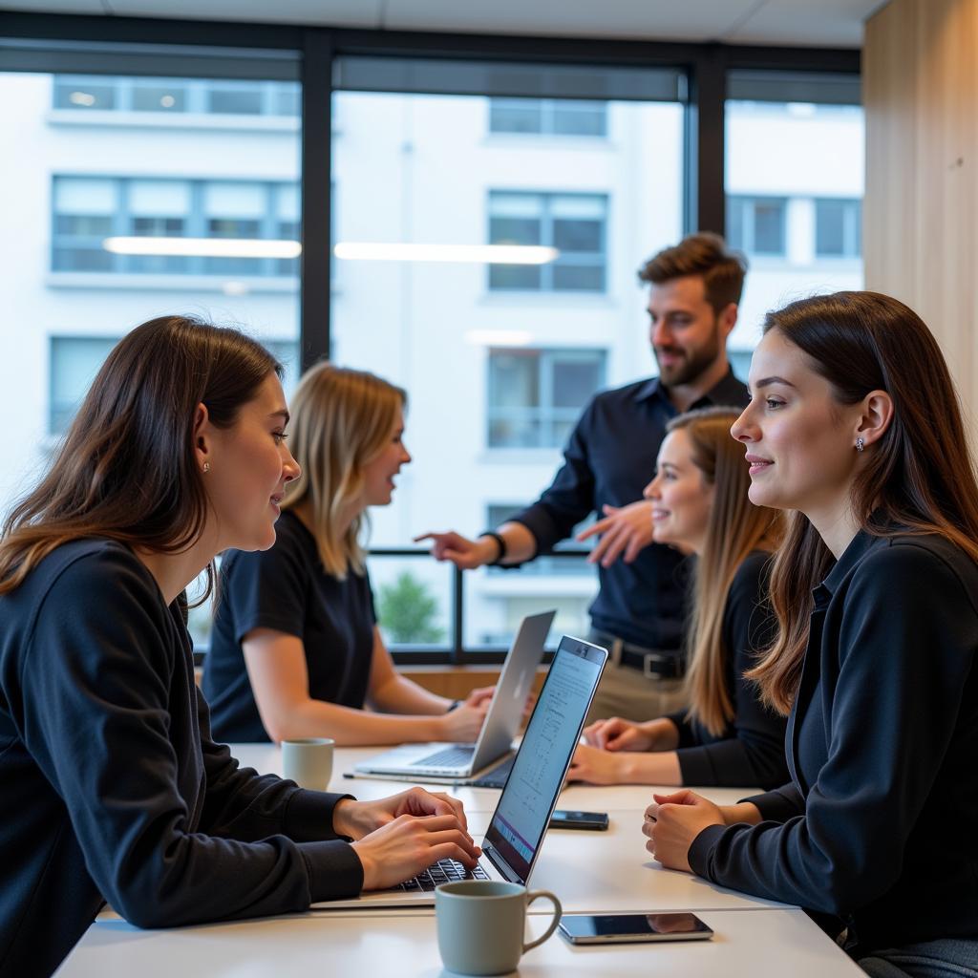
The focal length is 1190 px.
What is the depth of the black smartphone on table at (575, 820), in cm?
173.8
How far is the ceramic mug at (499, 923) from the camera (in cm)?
112.5
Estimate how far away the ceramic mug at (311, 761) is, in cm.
188.7
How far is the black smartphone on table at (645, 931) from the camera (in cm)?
127.7
